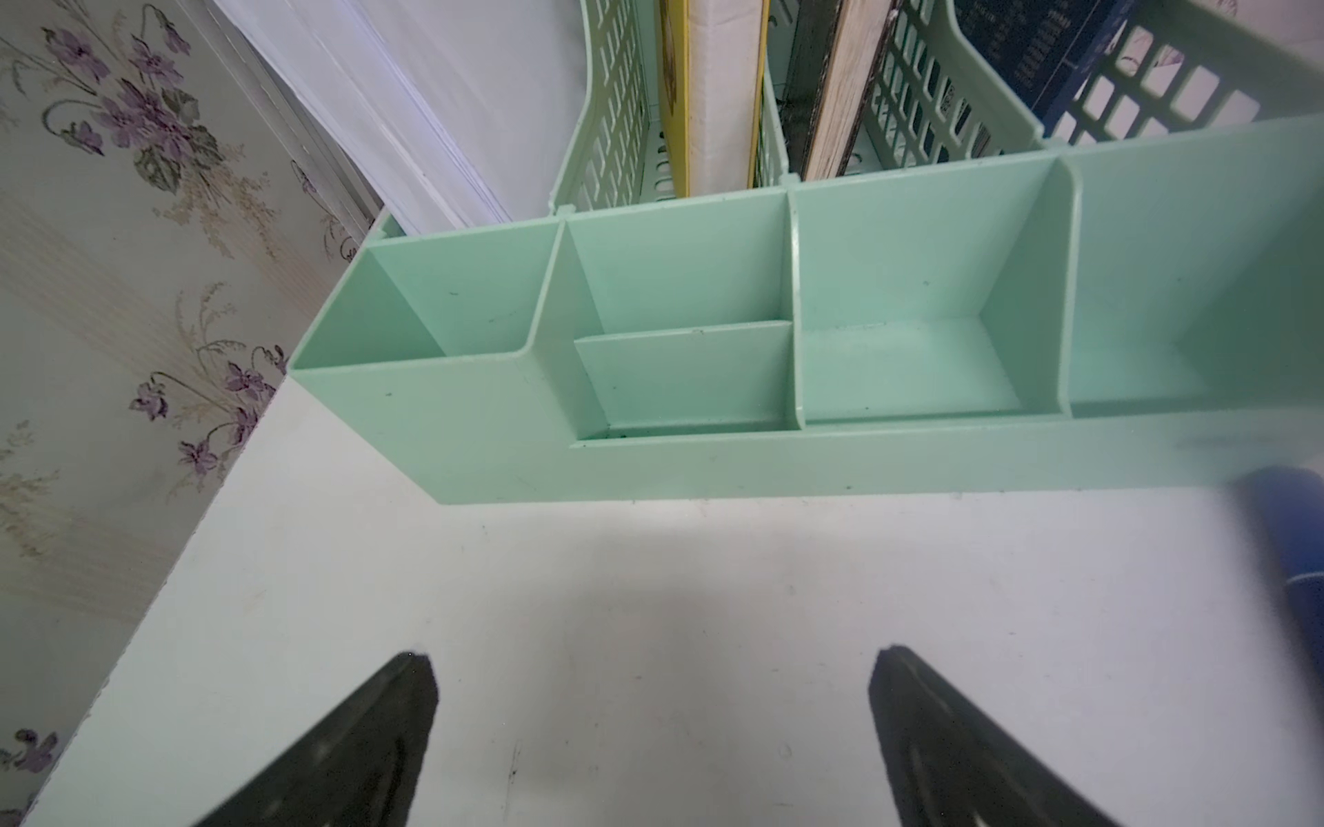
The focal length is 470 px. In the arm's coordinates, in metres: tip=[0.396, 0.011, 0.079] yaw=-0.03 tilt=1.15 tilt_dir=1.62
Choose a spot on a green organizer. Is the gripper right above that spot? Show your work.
Green organizer: pixel (1041, 317)
Going straight down, the gripper lands at: (694, 717)
Offset right in the picture ≈ 0.121 m
Offset up in the picture ≈ 0.094 m
Picture right, in the arm's axes = (cos(yaw), sin(yaw)) = (cos(-0.03), sin(-0.03)) = (1.000, -0.030)
Picture up, in the arm's axes = (-sin(yaw), cos(yaw)) = (0.030, 1.000)
Move = offset right × picture right + offset up × picture up = 0.121 × (1.000, -0.030) + 0.094 × (0.030, 1.000) = (0.124, 0.090) m
New position = tip + move = (0.396, 0.011) + (0.124, 0.090) = (0.520, 0.101) m
Distance to move = √(0.124² + 0.090²) = 0.153 m
Lined up (within 0.02 m)? 0.153 ≥ 0.02, so no
